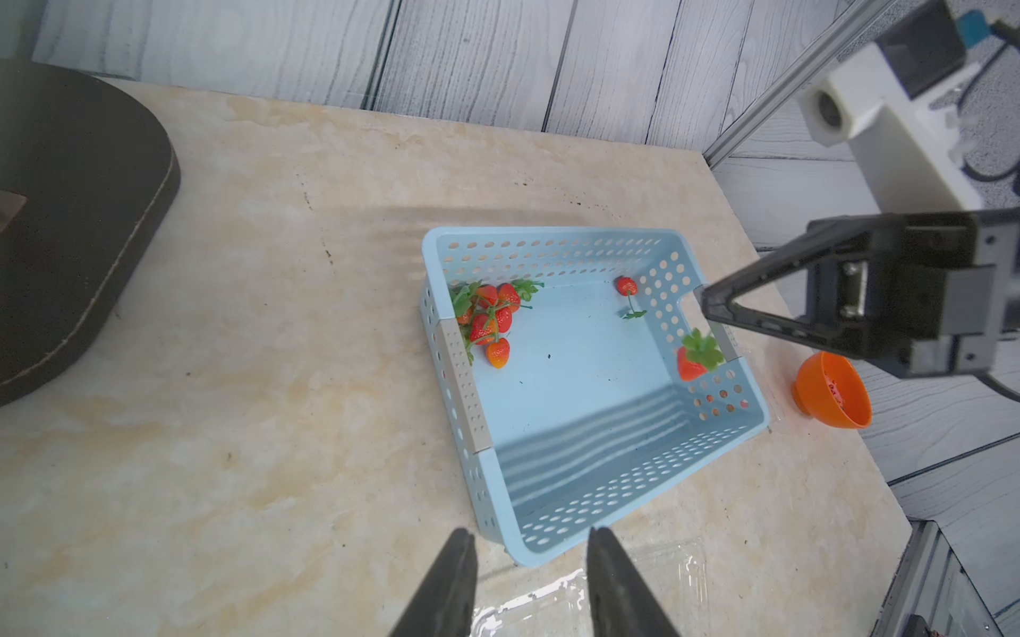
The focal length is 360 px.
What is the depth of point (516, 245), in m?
0.291
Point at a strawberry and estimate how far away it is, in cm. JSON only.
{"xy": [497, 352], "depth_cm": 30.3}
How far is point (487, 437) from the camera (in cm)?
20.7
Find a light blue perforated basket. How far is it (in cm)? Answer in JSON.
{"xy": [582, 428], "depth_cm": 33.3}
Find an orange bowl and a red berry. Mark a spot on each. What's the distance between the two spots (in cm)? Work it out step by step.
Orange bowl: pixel (826, 368), depth ≈ 52.7 cm
Red berry: pixel (625, 284), depth ≈ 41.2 cm
Difference in the image plane ≈ 34.8 cm
Depth difference = 52.7 − 41.2 = 11.5 cm
Straight-line distance = √(difference in the image plane² + depth difference²) = √(34.8² + 11.5²) = 36.7 cm
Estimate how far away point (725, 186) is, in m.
0.723
